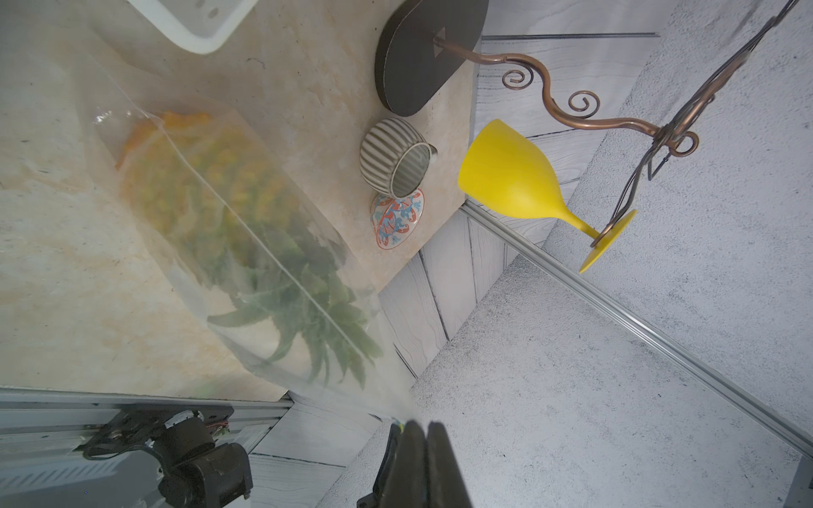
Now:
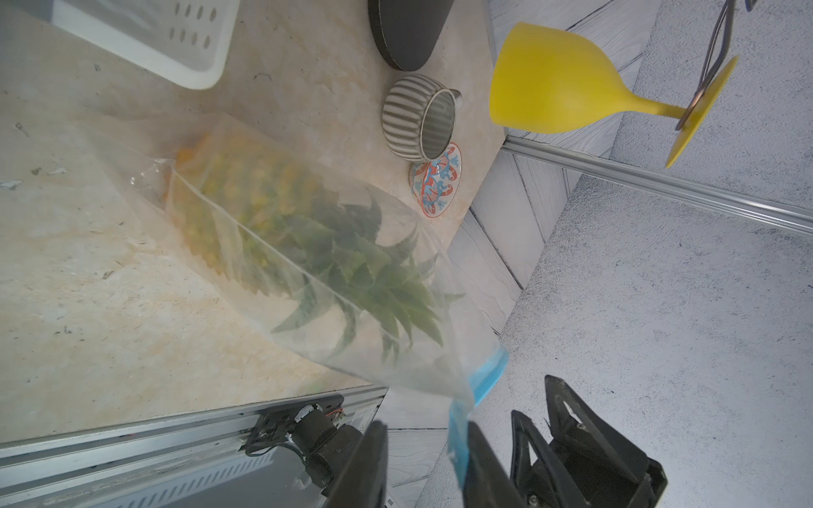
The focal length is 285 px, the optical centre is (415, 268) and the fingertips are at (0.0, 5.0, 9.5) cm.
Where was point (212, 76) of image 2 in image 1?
[208, 45]
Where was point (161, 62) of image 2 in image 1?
[158, 11]
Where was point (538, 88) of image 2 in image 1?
[498, 176]
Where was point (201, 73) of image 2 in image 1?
[197, 38]
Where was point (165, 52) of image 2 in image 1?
[165, 5]
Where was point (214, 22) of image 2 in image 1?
[228, 1]
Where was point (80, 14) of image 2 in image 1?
out of view
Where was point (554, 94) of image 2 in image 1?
[510, 186]
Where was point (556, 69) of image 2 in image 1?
[515, 167]
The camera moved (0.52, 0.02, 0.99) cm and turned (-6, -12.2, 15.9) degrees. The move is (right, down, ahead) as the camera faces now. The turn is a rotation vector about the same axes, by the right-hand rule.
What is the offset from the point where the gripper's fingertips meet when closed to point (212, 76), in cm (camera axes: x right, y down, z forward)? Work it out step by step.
Match in image 1: (208, 45)
Lens distortion: small, but non-square pixels can throw off triangulation
Depth ~ 17.4 cm
Right of the camera ~ -12.5 cm
Down from the camera ~ -11.0 cm
From the fingertips = (right, down, depth) - fingertips = (-12.5, -11.0, 17.4) - (0.0, 5.0, 9.5) = (-12.5, -16.0, 7.9) cm
Between the fingers? no
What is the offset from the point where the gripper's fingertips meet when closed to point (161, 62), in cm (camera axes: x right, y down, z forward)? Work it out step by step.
Match in image 1: (158, 11)
Lens distortion: small, but non-square pixels can throw off triangulation
Depth ~ 15.7 cm
Right of the camera ~ -14.1 cm
Down from the camera ~ -10.7 cm
From the fingertips = (right, down, depth) - fingertips = (-14.1, -10.7, 15.7) - (0.0, 5.0, 9.5) = (-14.1, -15.7, 6.2) cm
Between the fingers? no
